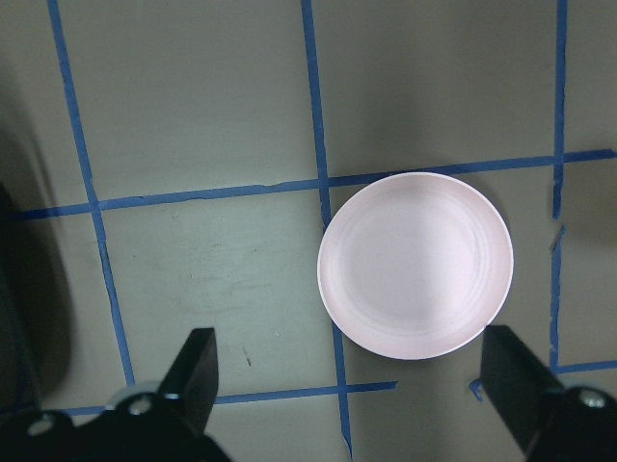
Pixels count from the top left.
lateral delta fingertips to the pale pink plate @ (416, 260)
[m]
Answer: right by 0.088
Advance the TCP 0.69 meters along its approach direction: would it remain short of the pale pink plate?
Answer: No.
